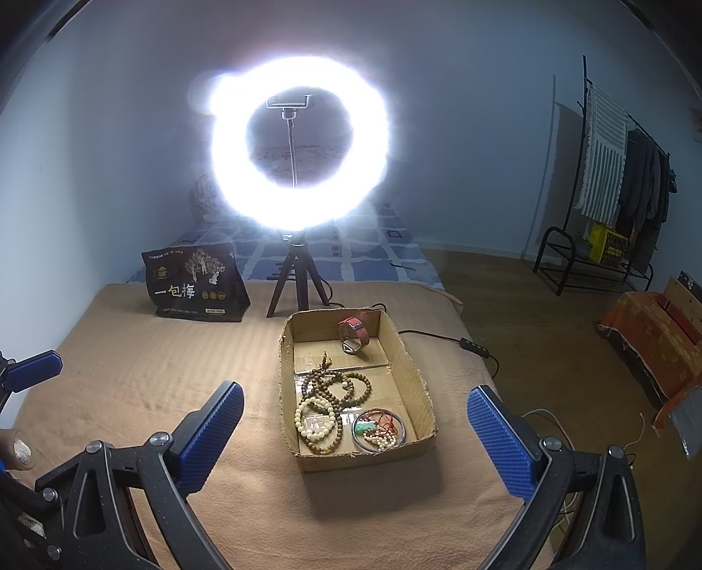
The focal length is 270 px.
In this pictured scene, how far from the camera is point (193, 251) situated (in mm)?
461

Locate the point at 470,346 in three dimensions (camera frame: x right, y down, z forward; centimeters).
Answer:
(23.4, 8.4, 49.9)

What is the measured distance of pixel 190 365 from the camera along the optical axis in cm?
41.1

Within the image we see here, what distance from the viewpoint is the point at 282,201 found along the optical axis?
400 millimetres

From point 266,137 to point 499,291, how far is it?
1.611 metres

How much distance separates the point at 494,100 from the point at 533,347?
5.156ft

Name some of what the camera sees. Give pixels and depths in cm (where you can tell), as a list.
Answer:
- shallow cardboard box (417, 386): 35.0 cm
- clothes rack (623, 176)
- black snack bag (193, 283): 49.7 cm
- switch (465, 342): 50.1 cm
- small tripod (300, 269): 46.2 cm
- red-strapped watch (356, 336)

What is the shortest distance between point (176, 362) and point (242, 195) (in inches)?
12.58

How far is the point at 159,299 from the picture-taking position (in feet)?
1.636

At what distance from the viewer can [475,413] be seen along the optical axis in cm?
10.0

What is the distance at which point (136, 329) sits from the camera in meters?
0.466

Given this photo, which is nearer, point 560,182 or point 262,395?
point 262,395

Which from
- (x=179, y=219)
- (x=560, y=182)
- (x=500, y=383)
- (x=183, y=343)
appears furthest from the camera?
(x=560, y=182)

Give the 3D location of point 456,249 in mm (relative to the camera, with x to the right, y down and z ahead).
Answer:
(759, -405, 1867)

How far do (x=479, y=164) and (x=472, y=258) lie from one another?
0.674 metres

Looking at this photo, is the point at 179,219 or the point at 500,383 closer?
the point at 500,383

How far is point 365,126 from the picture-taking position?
1.045 ft

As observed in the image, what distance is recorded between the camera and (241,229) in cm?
103.6
